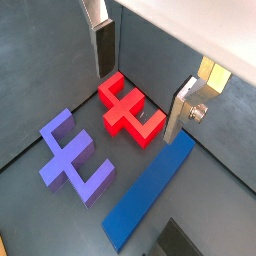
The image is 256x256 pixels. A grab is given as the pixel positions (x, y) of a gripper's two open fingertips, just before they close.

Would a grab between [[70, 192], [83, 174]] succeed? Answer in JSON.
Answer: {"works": true}

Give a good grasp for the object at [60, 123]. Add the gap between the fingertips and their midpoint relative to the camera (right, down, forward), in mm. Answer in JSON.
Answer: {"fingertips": [[65, 193], [86, 171]], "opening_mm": 47, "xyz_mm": [-91, 75, 292]}

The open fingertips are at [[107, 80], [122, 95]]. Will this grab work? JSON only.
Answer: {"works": true}

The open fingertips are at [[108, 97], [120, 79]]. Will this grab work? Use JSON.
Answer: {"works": false, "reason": "finger_hits_object"}

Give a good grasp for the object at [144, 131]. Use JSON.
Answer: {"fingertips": [[122, 97], [144, 117]]}

